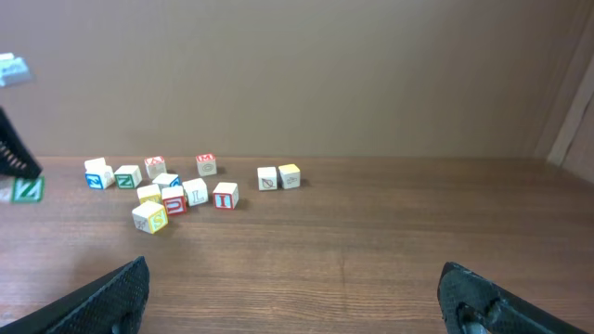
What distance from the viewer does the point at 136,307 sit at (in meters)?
0.087

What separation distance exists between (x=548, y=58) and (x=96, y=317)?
743mm

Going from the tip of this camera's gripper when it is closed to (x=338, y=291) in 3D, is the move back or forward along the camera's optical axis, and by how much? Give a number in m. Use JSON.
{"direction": "forward", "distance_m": 0.225}

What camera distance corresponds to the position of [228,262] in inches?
14.04

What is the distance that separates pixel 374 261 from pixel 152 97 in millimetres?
502

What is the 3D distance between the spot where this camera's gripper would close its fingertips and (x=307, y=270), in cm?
26.6

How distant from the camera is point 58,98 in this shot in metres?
0.586

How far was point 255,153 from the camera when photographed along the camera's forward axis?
642 millimetres

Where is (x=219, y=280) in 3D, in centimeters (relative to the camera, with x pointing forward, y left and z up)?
(33.1, 8.2, -12.6)

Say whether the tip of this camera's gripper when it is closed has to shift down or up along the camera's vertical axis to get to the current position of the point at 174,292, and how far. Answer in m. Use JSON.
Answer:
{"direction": "down", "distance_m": 0.098}

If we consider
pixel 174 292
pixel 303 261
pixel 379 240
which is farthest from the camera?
pixel 379 240

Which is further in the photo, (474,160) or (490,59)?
(474,160)

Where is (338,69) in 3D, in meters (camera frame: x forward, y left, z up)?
(0.563, -0.083, 0.182)

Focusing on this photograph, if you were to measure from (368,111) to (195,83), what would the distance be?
1.124 feet

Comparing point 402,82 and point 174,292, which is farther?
point 402,82

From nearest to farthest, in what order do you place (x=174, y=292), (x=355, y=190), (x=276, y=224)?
1. (x=174, y=292)
2. (x=276, y=224)
3. (x=355, y=190)

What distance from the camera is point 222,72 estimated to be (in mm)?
566

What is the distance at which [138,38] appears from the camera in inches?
21.18

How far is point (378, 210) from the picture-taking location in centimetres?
46.0

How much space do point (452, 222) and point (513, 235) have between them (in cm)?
7.7

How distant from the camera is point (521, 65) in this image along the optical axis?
21.93 inches

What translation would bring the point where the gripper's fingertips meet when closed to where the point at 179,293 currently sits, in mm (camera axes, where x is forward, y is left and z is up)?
(219, 120, -99)

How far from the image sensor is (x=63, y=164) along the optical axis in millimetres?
598

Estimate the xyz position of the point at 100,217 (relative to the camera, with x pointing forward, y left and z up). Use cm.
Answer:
(43.5, 28.1, -7.5)

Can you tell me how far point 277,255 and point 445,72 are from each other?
1.514ft

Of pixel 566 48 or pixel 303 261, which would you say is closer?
pixel 303 261

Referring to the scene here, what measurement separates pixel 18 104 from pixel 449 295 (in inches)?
31.23
